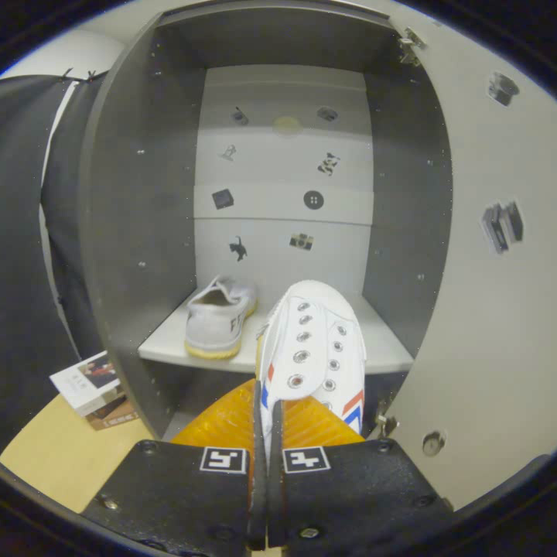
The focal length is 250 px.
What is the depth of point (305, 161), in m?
0.422
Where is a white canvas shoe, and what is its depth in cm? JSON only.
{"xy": [220, 306], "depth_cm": 29.4}
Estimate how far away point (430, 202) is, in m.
0.234
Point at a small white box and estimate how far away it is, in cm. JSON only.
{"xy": [87, 384], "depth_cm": 42.5}
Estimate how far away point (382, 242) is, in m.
0.395
